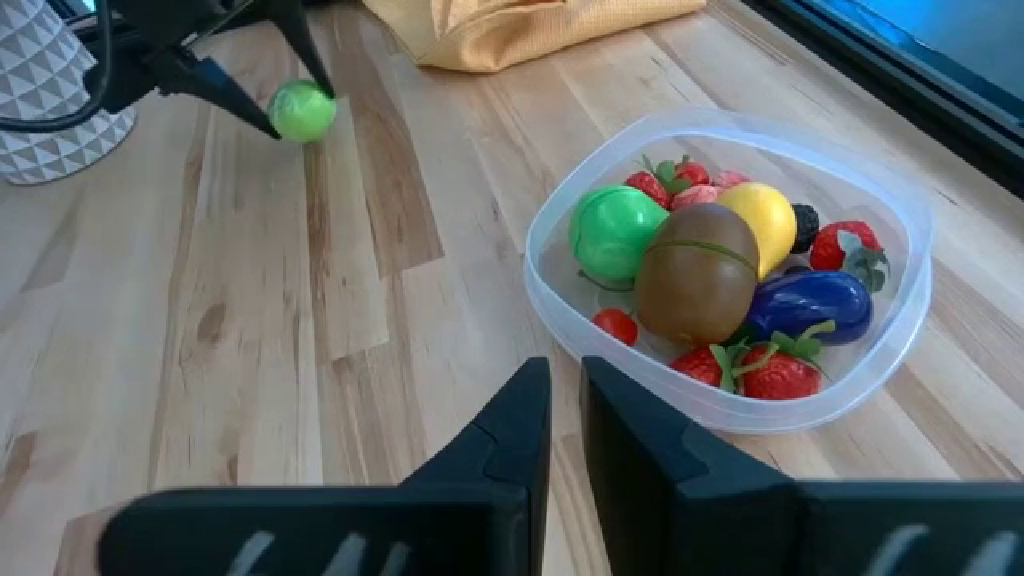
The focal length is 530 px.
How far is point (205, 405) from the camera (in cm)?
29.4
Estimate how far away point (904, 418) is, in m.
0.233
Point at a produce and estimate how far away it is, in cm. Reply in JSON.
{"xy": [752, 199], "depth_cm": 25.9}
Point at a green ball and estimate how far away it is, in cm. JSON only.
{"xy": [300, 111], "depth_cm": 37.6}
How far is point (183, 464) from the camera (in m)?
0.273
